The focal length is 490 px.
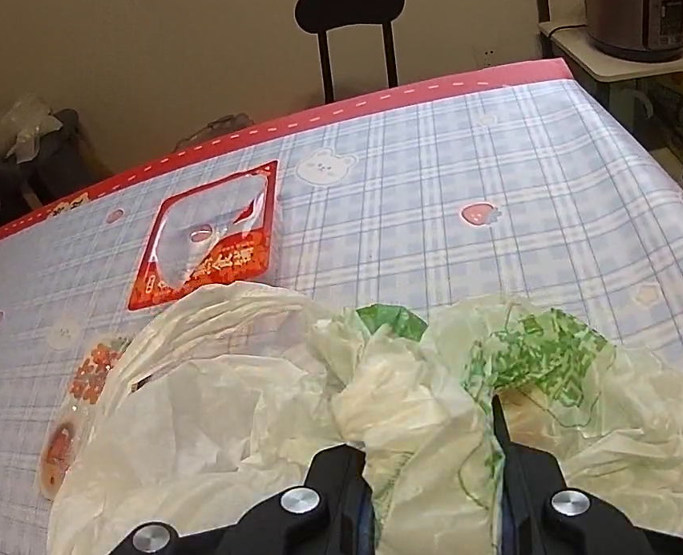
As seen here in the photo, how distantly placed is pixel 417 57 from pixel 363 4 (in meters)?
0.471

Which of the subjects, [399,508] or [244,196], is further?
[244,196]

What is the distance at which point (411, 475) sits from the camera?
0.310 ft

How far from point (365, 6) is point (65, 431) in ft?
2.921

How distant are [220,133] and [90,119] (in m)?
0.433

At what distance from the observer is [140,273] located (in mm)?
393

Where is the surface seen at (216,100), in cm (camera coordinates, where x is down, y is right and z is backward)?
(-50.9, -38.1, -135.2)

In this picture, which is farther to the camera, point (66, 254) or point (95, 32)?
point (95, 32)

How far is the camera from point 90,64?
121.0 cm

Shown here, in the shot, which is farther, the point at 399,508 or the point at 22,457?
the point at 22,457

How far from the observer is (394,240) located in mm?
385

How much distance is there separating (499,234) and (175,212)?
28.7 cm

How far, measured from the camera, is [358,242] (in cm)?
39.7

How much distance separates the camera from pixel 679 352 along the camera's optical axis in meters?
0.230

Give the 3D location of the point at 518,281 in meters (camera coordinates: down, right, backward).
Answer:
(0.002, 0.119, -0.319)

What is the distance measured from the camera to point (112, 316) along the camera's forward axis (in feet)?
1.497

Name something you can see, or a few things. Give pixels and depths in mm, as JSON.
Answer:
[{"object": "black chair", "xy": [350, 0], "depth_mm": 885}]

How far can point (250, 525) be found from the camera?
74 mm
